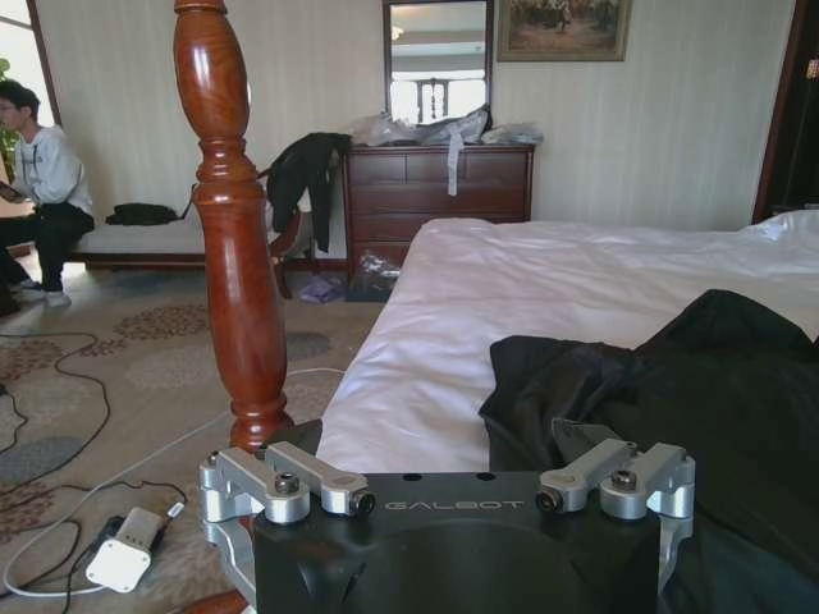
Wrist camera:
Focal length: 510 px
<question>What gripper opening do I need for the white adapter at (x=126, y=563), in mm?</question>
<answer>~97 millimeters</answer>
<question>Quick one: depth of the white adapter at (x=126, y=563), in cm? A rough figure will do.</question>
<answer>~103 centimeters</answer>
